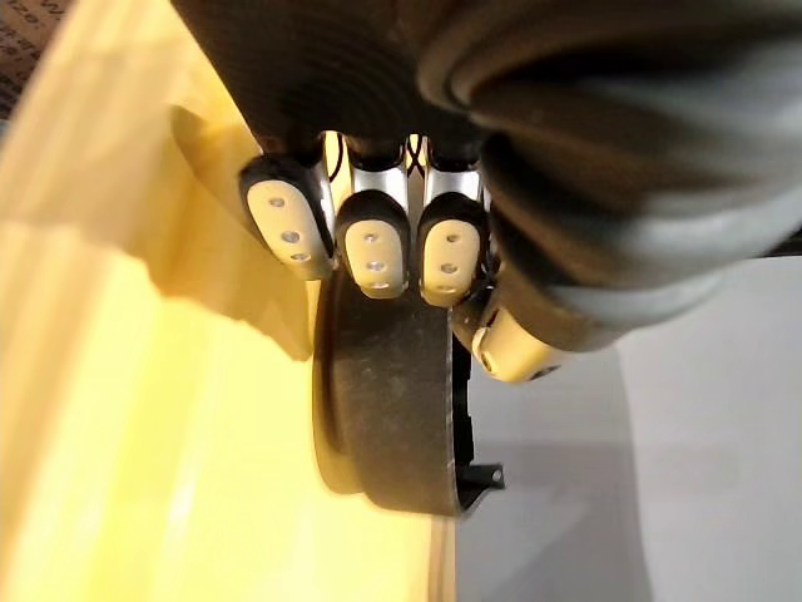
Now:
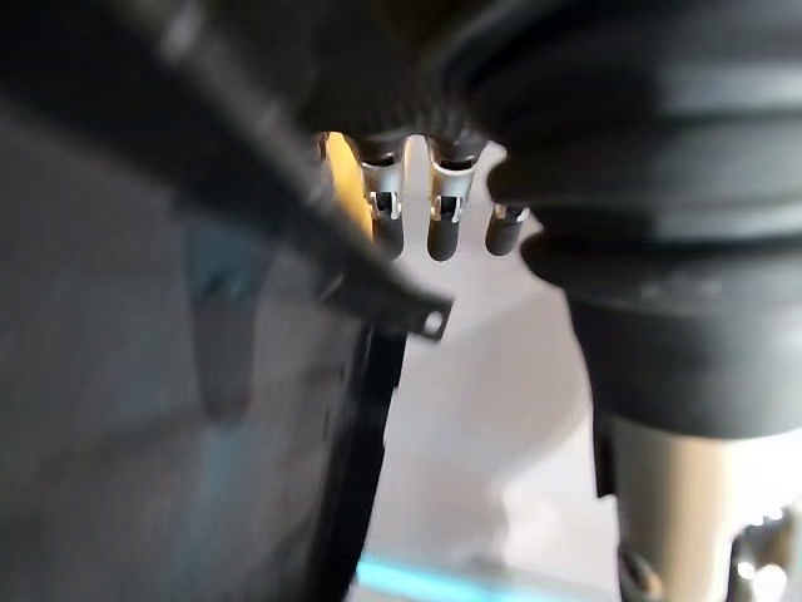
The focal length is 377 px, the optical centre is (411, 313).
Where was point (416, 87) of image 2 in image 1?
on the gripper
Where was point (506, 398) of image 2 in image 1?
out of view
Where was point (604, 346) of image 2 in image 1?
on the gripper
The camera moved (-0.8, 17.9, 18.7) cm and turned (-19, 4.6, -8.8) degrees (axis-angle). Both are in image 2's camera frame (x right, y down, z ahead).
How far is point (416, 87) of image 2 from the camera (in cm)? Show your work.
Match in image 1: it moves with the camera, so can't triangulate
Depth by eye ≈ 6.6 cm
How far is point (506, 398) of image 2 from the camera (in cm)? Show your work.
Match in image 1: out of view, so can't triangulate
Depth by eye ≈ 58.2 cm
